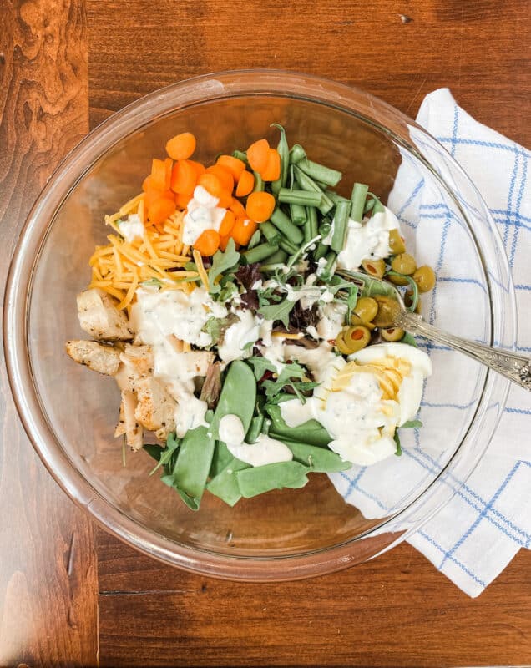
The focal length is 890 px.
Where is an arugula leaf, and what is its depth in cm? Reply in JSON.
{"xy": [222, 265], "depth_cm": 47.6}
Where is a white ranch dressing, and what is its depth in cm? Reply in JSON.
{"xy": [251, 450], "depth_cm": 48.2}
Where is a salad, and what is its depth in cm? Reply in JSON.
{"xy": [253, 321], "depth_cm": 48.7}
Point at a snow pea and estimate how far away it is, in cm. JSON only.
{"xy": [236, 397], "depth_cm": 48.4}
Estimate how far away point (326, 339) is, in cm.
48.8
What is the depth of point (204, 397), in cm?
48.9
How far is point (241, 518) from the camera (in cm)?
50.4
